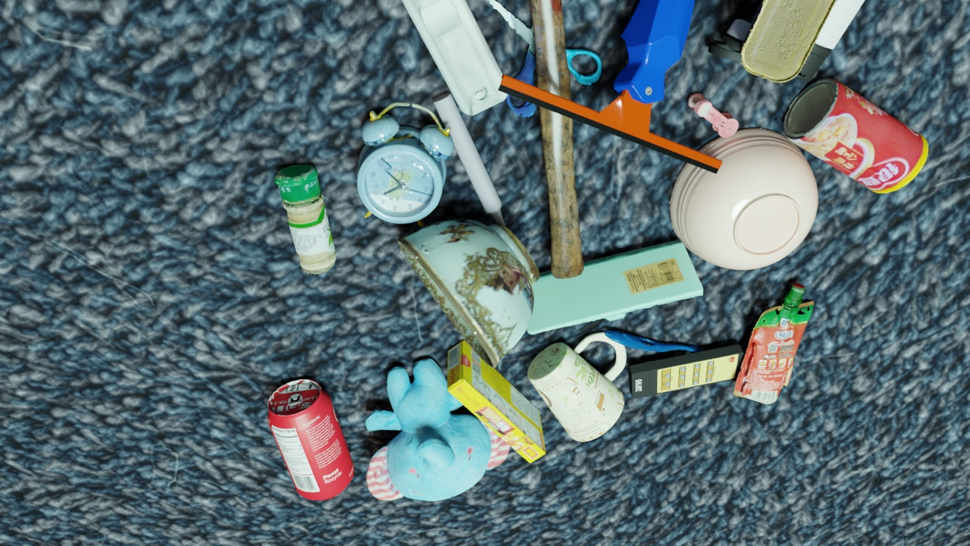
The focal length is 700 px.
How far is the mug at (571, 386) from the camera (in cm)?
81.7
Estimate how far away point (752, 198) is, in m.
0.669
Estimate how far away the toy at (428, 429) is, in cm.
82.7
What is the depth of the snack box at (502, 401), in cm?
81.8
